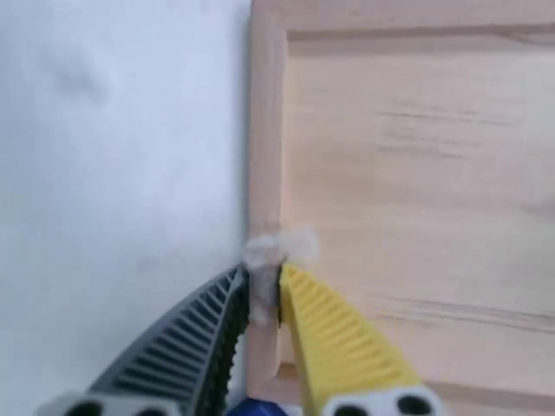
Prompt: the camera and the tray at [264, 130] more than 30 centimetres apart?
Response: no

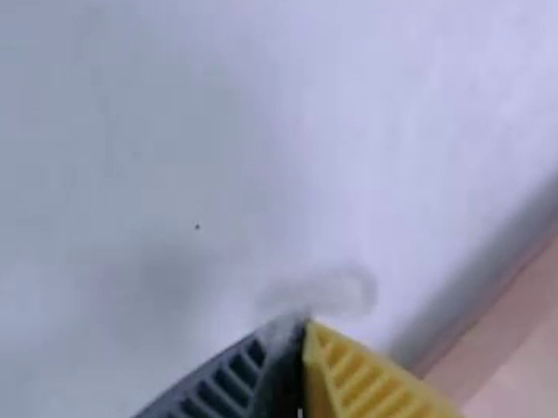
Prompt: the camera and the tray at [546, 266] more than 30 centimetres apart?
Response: no

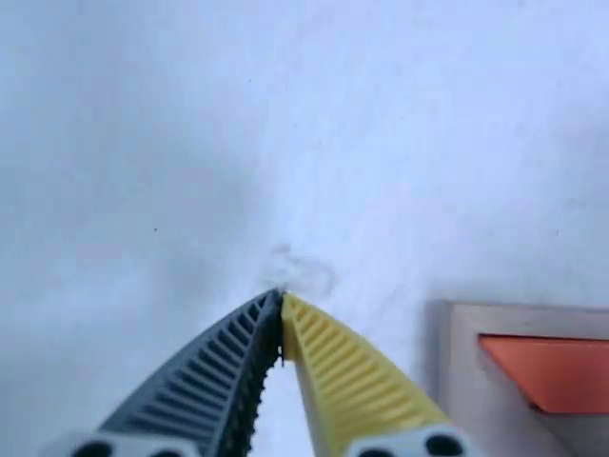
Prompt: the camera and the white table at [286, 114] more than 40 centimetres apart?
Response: no

